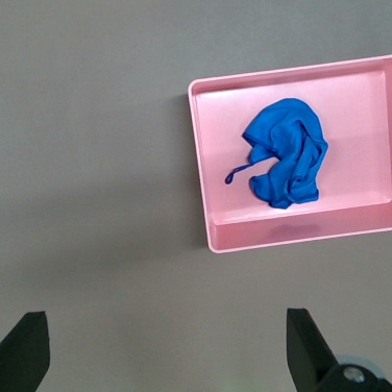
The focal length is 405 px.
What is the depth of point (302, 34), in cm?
62.4
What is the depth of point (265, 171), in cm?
65.6
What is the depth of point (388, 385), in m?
0.11
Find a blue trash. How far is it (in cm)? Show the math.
Pixel: (285, 150)
Endpoints: (266, 202), (305, 103)
Size in the image = √((305 − 266)² + (202 − 103)²) = 106 px
Real size ≈ 16.5 cm
Distance from the camera = focal length × real size / size in the image = 405 × 16.5 / 106 = 63.0 cm
